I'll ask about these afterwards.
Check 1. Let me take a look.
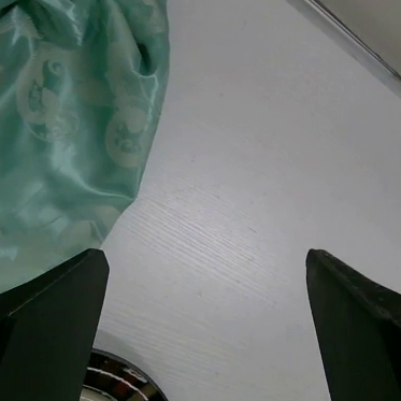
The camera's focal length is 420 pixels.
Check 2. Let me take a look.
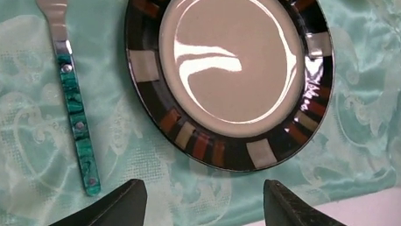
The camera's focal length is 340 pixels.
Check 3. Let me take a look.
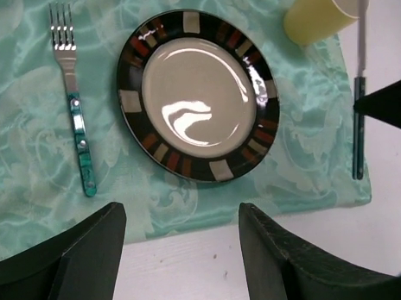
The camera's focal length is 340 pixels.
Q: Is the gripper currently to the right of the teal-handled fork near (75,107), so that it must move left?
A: Yes.
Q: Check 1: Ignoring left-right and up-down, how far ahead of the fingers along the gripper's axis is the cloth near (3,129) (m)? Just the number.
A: 0.163
